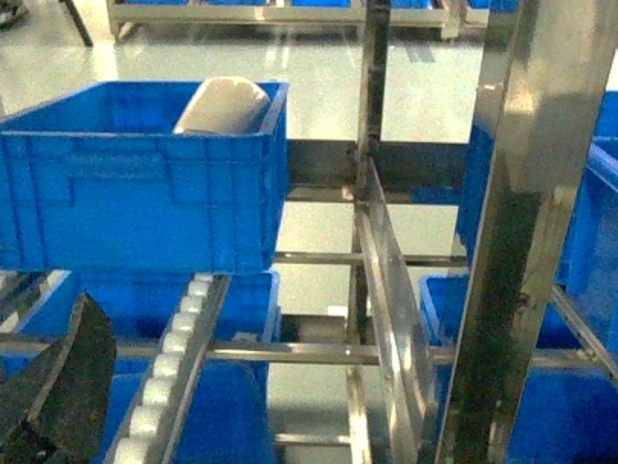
Between the surface at (545, 234) and the smaller blue crate at (131, 182), the distance is 49 cm.
Relative to the camera, the smaller blue crate at (131, 182) sits at a depth of 65 cm.
In the real scene, the surface at (489, 93) and the surface at (35, 226) are separated by 58 cm, point to point.
The surface at (67, 174) sits 65 cm from the camera.
